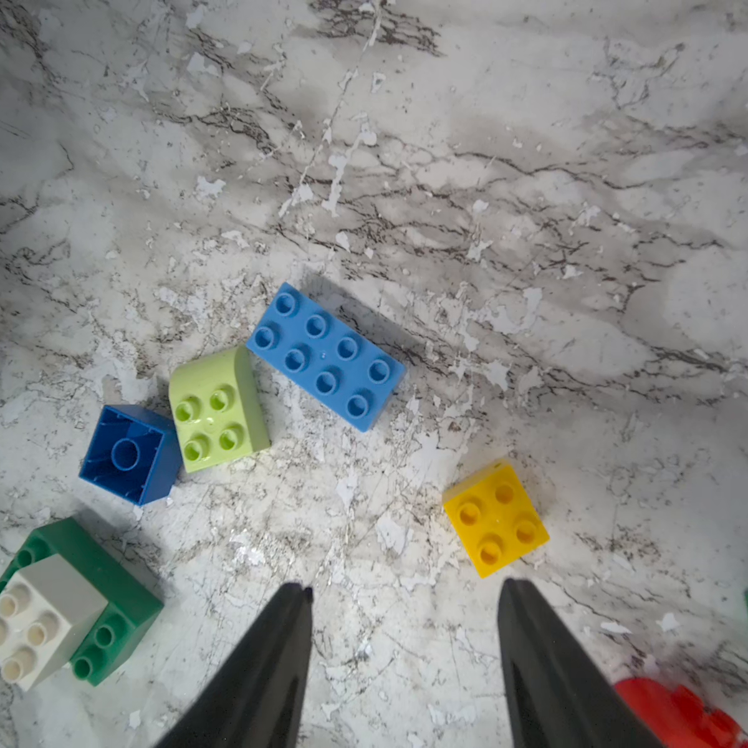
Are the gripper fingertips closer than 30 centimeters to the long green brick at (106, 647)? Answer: yes
